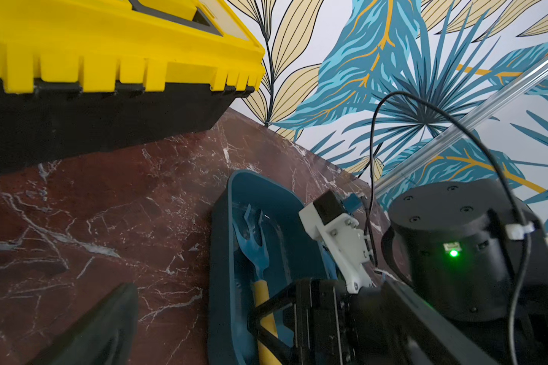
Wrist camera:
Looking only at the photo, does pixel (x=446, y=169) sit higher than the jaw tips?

Yes.

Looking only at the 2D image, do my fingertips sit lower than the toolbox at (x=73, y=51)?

Yes.

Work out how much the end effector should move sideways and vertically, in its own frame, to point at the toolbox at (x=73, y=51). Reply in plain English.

Move the gripper 12.8 cm left and 6.4 cm up.

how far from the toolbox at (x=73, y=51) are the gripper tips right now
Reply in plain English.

Looks like 18.8 cm.

